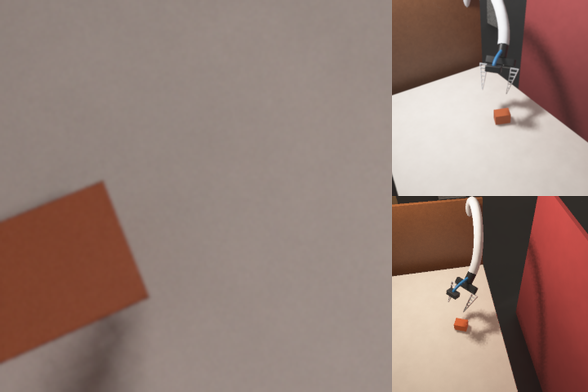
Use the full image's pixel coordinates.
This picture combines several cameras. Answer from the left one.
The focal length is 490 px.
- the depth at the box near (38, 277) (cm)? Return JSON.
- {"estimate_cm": 17.5}
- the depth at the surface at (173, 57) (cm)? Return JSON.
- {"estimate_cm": 24.9}
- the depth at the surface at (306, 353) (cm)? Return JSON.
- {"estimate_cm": 22.5}
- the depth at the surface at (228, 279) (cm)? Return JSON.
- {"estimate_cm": 22.8}
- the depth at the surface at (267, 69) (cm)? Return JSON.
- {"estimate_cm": 25.2}
